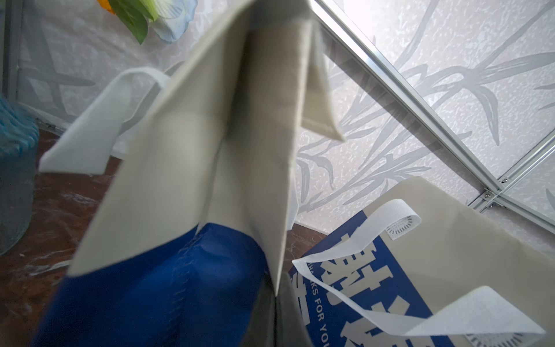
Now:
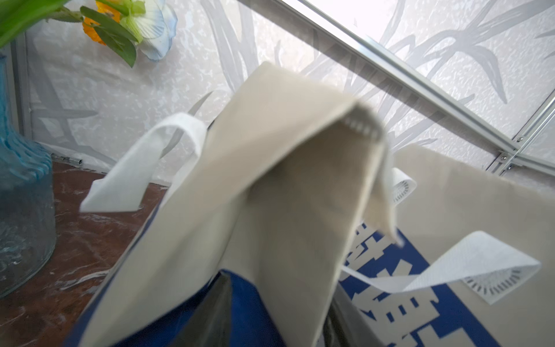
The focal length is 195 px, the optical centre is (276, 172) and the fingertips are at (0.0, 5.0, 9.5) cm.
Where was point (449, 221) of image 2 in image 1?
[452, 265]
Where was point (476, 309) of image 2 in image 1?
out of view
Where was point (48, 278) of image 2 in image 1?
[17, 260]
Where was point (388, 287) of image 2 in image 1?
[385, 325]
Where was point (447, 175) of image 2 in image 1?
[453, 216]
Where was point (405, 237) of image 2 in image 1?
[405, 273]
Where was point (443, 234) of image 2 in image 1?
[443, 277]
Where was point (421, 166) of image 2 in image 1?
[427, 202]
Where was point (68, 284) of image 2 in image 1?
[39, 270]
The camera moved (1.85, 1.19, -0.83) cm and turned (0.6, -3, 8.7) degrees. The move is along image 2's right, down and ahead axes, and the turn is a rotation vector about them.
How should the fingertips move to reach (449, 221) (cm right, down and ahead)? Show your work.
Same point in image 1: (452, 265)
Lens distortion: small
Without the rotation = (452, 265) rotated by (-0.6, 3, -8.7) degrees = (486, 242)
Parallax in x = 486 - 449 = 37 px
Pixels from centre = 486 - 276 = 210 px
Depth = (focal length * move right - pixels from centre * move ahead) / parallax = (195 * 1.85 - 210 * (-0.83)) / 37 = (360.75 - (-174.3)) / 37 = 535.05 / 37 = 14.5 cm
Right of the camera ~ 13.0 cm
Down from the camera ~ 3.4 cm
From the fingertips = (right, down, depth) - fingertips = (13.0, 3.4, 14.5) - (0.0, 5.0, 9.5) = (13.0, -1.6, 5.0) cm
Would closing now pinch that exact spot? no
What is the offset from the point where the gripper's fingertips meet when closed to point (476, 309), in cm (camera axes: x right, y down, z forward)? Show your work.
Same point in image 1: out of view, so can't triangulate
Estimated depth ~ 11.3 cm
Right of the camera ~ 11.7 cm
Down from the camera ~ 7.5 cm
From the fingertips = (right, down, depth) - fingertips = (11.7, 7.5, 11.3) - (0.0, 5.0, 9.5) = (11.7, 2.5, 1.8) cm
Would closing now pinch that exact spot? no
